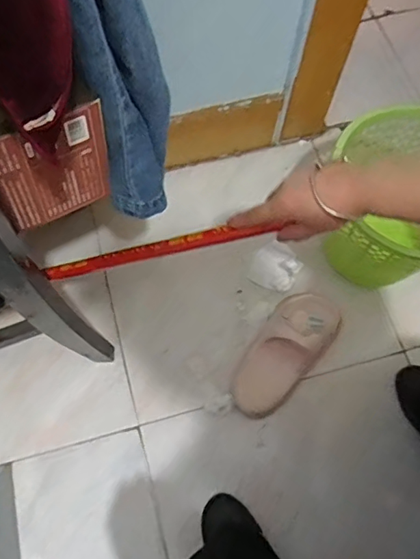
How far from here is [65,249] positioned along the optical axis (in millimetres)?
1052

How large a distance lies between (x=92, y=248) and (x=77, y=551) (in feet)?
1.810

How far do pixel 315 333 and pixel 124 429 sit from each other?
1.238 feet

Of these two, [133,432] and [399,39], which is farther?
[399,39]

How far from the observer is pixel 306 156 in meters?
1.169

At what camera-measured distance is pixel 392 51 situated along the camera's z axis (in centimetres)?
142.8

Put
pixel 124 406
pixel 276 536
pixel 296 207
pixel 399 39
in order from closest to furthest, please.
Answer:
pixel 296 207 < pixel 276 536 < pixel 124 406 < pixel 399 39

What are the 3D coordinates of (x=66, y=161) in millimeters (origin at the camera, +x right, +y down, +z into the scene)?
(-140, -116, 486)

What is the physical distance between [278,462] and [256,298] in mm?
298

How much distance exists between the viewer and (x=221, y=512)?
2.744ft

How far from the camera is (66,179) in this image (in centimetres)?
50.6

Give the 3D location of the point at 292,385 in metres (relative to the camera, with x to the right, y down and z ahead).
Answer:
(0.143, 0.184, 0.912)

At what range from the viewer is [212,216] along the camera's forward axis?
110.8 centimetres

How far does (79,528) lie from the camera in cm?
89.1

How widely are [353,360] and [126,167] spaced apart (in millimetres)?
641

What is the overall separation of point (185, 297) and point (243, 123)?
0.383 meters

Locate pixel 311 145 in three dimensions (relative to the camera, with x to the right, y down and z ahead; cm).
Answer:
(23.6, -31.3, 117.6)

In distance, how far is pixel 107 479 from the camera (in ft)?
2.968

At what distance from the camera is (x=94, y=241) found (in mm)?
1054

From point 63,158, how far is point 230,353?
608 millimetres

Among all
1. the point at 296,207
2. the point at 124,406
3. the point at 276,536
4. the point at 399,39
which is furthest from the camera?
the point at 399,39

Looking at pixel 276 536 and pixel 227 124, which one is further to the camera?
pixel 227 124
